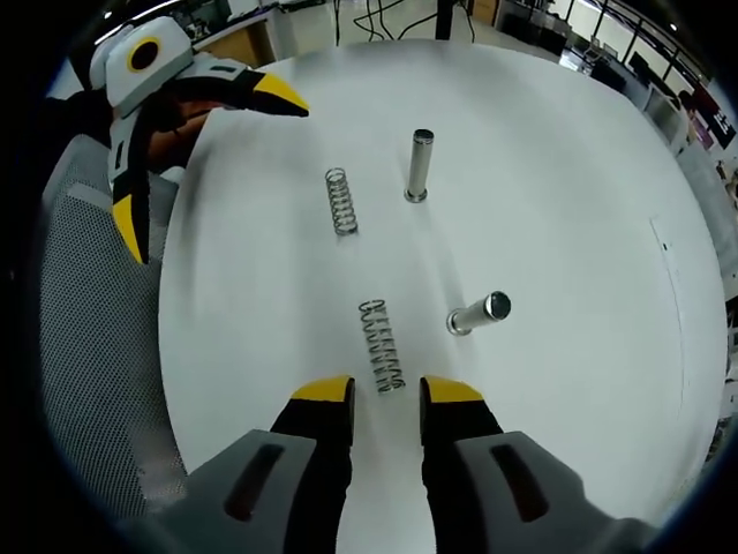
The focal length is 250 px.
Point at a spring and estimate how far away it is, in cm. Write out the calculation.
Pixel: (375, 320)
Edge pixels: (370, 300), (392, 389)
Size in the image = √((392 - 370)² + (389 - 300)²) = 92 px
Actual size ≈ 5.4 cm
Depth = focal length × actual size / size in the image = 250 × 5.4 / 92 = 14.7 cm
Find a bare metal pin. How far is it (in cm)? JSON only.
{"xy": [492, 308], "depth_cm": 8.5}
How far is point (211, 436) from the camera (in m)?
0.115
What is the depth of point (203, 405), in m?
0.123
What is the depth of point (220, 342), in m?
0.139
